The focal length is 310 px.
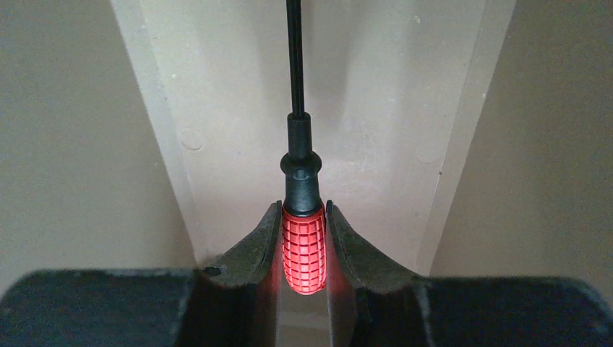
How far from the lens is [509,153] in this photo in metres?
0.140

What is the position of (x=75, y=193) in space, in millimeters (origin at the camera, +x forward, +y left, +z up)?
(143, 107, -10)

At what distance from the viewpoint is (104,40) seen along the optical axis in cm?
15.1

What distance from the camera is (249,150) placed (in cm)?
20.3

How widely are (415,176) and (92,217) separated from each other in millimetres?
182

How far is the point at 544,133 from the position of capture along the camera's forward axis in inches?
4.64

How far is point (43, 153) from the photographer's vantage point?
4.99 inches

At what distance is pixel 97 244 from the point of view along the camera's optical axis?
159mm

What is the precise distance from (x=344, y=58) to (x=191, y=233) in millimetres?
181

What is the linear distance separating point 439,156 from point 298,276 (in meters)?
0.109

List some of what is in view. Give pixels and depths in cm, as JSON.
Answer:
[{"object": "bin", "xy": [87, 144], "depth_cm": 14.8}, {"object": "screwdriver", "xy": [301, 173], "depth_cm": 12.1}]

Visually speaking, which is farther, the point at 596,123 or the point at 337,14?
the point at 337,14

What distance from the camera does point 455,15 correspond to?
14.4 cm

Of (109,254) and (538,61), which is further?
(109,254)

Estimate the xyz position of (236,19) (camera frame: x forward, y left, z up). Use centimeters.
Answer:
(15.7, 3.6, 7.7)

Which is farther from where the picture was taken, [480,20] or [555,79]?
[480,20]

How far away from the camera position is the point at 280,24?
15.6cm
